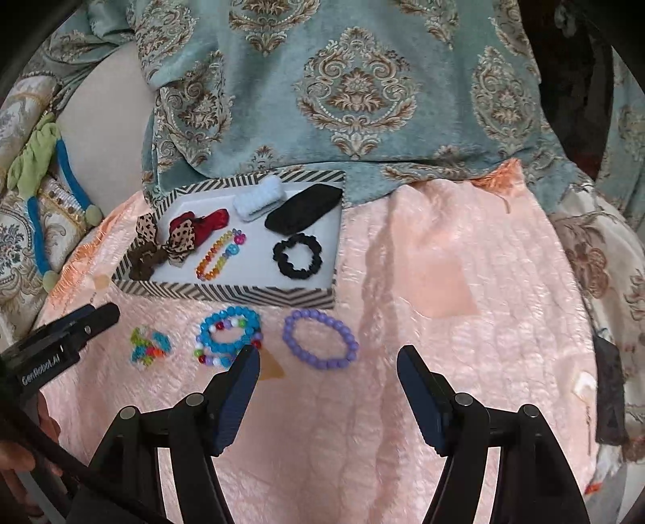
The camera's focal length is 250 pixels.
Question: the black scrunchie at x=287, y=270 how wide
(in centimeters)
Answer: about 5.4 centimeters

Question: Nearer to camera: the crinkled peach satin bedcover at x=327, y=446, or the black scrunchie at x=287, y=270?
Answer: the crinkled peach satin bedcover

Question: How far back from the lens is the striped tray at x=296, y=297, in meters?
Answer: about 0.238 meters

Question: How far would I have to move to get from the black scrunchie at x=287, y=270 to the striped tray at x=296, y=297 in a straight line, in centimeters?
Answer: about 5.3 centimeters

